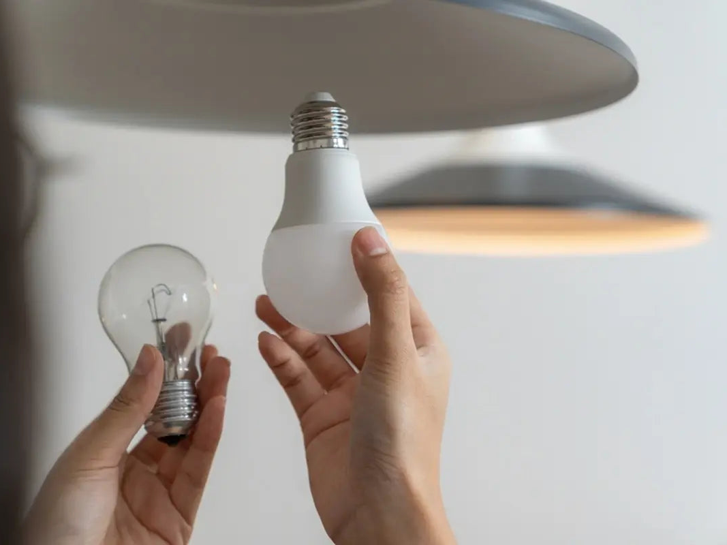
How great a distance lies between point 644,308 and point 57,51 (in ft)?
3.57

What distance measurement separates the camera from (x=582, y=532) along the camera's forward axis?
1250 mm

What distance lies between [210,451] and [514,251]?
0.37 m

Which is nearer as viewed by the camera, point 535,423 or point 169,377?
point 169,377

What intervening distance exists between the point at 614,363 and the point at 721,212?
31cm

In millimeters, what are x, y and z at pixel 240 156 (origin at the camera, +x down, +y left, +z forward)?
(-169, 179, 1144)

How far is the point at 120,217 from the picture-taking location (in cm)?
107

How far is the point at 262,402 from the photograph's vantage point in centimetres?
113

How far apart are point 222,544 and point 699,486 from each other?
76 centimetres

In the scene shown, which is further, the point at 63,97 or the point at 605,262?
the point at 605,262

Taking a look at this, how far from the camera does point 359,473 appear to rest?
51 centimetres

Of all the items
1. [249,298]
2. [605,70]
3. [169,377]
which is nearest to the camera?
[605,70]

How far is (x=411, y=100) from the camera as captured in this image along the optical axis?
0.42m

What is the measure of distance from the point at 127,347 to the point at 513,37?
370 mm

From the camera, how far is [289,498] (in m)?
1.14

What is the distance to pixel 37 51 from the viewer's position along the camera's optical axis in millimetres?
363

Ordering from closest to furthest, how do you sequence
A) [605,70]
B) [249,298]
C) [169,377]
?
[605,70] < [169,377] < [249,298]

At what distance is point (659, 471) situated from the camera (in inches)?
49.9

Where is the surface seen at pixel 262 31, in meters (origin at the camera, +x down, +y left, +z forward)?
(-0.11, 0.05, 0.35)

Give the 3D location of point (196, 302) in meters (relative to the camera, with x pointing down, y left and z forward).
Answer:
(0.02, 0.12, 0.57)

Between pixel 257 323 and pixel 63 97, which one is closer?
pixel 63 97

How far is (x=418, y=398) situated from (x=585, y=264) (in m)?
0.84

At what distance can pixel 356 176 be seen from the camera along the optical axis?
0.41 meters
